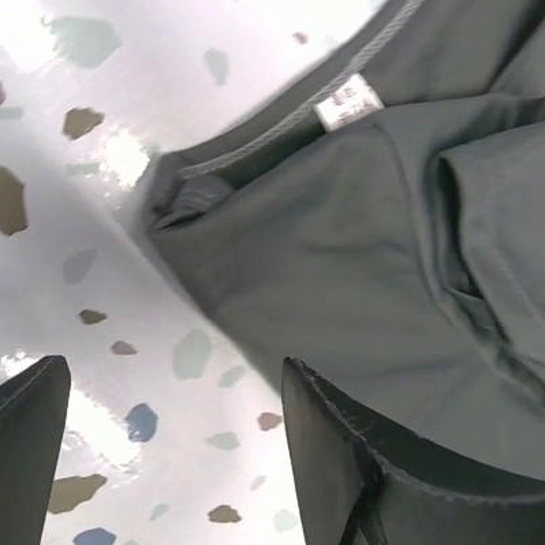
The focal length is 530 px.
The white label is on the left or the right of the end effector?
right

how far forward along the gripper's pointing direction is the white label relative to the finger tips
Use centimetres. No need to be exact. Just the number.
9

